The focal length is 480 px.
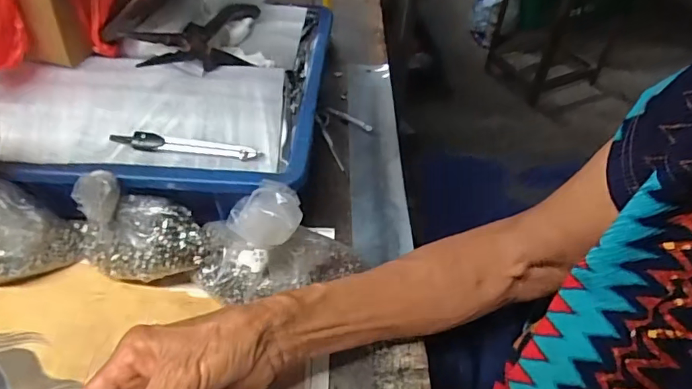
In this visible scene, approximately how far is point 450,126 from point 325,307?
133.3 centimetres

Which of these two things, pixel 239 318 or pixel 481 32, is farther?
pixel 481 32

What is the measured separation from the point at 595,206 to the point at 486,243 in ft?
0.274

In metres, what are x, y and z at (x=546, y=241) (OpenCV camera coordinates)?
(0.138, 0.032, 0.329)

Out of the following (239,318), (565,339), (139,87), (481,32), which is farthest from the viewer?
(481,32)

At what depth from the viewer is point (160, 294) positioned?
38.1cm

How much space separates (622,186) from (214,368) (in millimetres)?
246

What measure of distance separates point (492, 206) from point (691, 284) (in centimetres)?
111.2

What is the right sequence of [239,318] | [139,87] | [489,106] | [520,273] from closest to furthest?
[239,318] → [520,273] → [139,87] → [489,106]

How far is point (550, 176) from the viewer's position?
127.7cm

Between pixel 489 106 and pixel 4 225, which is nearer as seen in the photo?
pixel 4 225

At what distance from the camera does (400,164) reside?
0.475 meters

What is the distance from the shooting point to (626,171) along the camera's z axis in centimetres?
27.0

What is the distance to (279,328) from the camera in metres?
0.280

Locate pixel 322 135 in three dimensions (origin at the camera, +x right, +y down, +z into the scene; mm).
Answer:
(-25, -64, 513)

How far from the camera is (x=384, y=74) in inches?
22.31

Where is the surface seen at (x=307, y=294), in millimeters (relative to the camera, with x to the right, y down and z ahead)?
(-24, 62, 294)

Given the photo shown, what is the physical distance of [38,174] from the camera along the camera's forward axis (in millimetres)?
365

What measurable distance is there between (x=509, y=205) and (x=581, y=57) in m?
0.750

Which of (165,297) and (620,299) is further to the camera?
(165,297)

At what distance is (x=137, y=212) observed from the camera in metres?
0.362

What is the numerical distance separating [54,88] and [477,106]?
1.398m

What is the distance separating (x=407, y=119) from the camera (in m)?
1.509
